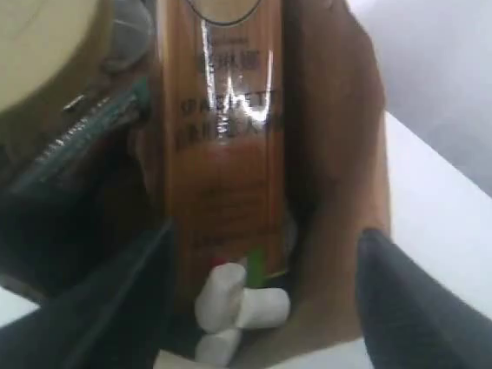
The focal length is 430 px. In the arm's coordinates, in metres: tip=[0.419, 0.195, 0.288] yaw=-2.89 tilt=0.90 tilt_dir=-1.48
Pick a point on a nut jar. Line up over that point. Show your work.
Nut jar: at (36, 30)
Going straight down, the gripper lands at: (214, 320)
Gap right in the picture ≈ -0.073 m
Gap up in the picture ≈ 0.058 m
Picture right, in the arm's axes = (cos(yaw), sin(yaw)) = (cos(-2.89), sin(-2.89)) = (-0.969, -0.249)
Picture up, in the arm's axes = (-sin(yaw), cos(yaw)) = (0.249, -0.969)
Move = gap right · picture right + gap up · picture up = -0.073 · (-0.969, -0.249) + 0.058 · (0.249, -0.969) = (0.085, -0.038) m
New position = tip + move = (0.419, 0.195) + (0.085, -0.038) = (0.504, 0.157) m
Distance to move = √(0.085² + (-0.038)²) = 0.093 m
Lined up before the move (within 0.02 m)? 0.093 ≥ 0.02, so no
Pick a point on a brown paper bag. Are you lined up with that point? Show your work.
Brown paper bag: at (336, 169)
Going straight down, the gripper lands at: (214, 320)
Gap right in the picture ≈ 0.058 m
Gap up in the picture ≈ 0.077 m
Picture right, in the arm's axes = (cos(yaw), sin(yaw)) = (cos(-2.89), sin(-2.89)) = (-0.969, -0.249)
Picture up, in the arm's axes = (-sin(yaw), cos(yaw)) = (0.249, -0.969)
Move = gap right · picture right + gap up · picture up = 0.058 · (-0.969, -0.249) + 0.077 · (0.249, -0.969) = (-0.037, -0.089) m
New position = tip + move = (0.419, 0.195) + (-0.037, -0.089) = (0.382, 0.106) m
Distance to move = √((-0.037)² + (-0.089)²) = 0.096 m
Lined up (within 0.02 m)? 0.096 ≥ 0.02, so no
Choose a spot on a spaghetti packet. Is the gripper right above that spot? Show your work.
Spaghetti packet: at (223, 125)
Going straight down, the gripper lands at: (214, 320)
Gap right in the picture ≈ -0.008 m (measured parallel to the ground, though from here the point appears right of the landing spot)
Gap up in the picture ≈ 0.089 m
Picture right, in the arm's axes = (cos(yaw), sin(yaw)) = (cos(-2.89), sin(-2.89)) = (-0.969, -0.249)
Picture up, in the arm's axes = (-sin(yaw), cos(yaw)) = (0.249, -0.969)
Move = gap right · picture right + gap up · picture up = -0.008 · (-0.969, -0.249) + 0.089 · (0.249, -0.969) = (0.030, -0.084) m
New position = tip + move = (0.419, 0.195) + (0.030, -0.084) = (0.449, 0.111) m
Distance to move = √(0.030² + (-0.084)²) = 0.089 m
Lined up (within 0.02 m)? 0.089 ≥ 0.02, so no
